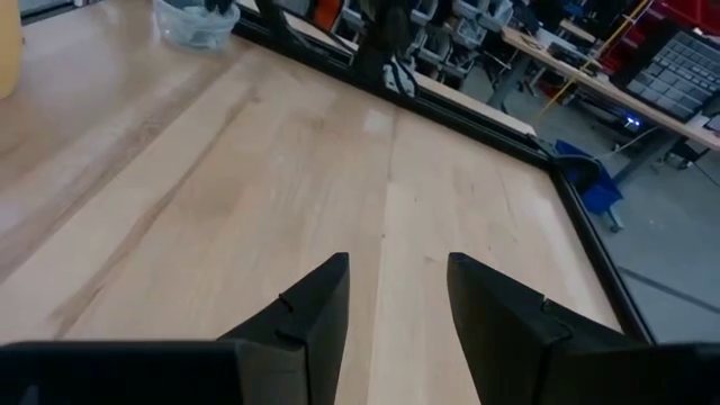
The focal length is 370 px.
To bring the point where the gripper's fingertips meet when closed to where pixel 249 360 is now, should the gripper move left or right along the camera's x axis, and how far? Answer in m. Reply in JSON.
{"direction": "left", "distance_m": 0.022}

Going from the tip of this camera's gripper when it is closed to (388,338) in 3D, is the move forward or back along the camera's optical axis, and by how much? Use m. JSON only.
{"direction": "forward", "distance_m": 0.180}

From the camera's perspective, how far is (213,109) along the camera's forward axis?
0.406 metres

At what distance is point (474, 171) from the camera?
1.787 feet

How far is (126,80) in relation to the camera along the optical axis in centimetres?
38.4

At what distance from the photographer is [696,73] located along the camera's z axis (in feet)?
6.630

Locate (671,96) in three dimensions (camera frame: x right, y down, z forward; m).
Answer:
(1.812, -0.639, 2.107)

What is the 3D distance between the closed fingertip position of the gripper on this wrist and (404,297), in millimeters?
225

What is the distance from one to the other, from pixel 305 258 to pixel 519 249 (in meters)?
0.277

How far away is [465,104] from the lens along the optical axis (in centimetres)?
70.8

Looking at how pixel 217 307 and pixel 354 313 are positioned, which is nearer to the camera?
pixel 217 307

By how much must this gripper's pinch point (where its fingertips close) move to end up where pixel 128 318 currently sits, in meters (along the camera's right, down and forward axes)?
(-0.156, 0.053, 0.117)

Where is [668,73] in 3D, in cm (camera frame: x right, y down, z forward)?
(174.6, -74.8, 204.6)

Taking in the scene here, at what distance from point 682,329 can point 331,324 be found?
8.977 ft

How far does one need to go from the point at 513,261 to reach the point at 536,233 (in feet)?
0.298

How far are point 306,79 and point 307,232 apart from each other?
0.301m

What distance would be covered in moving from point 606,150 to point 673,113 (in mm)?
1368

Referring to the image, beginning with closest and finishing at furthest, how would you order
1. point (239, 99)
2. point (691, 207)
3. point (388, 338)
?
point (388, 338) → point (239, 99) → point (691, 207)

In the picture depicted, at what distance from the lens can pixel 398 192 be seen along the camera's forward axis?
1.411 ft

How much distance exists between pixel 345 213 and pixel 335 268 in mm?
279

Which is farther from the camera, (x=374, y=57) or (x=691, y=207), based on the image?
(x=691, y=207)

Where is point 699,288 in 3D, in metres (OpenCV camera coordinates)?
(2.293, 0.564, 2.447)

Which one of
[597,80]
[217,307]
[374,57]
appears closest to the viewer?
[217,307]

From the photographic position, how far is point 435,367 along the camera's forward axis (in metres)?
0.287

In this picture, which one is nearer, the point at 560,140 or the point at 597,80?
the point at 597,80

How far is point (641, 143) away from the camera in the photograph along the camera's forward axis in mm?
2657

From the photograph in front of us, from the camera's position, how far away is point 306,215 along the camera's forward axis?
0.348 metres
